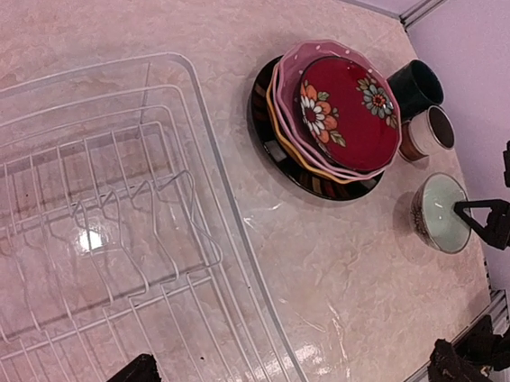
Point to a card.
This photo doesn't show any card.
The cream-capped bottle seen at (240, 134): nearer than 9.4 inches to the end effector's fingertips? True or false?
The camera can't see the cream-capped bottle from here.
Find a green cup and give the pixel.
(441, 214)
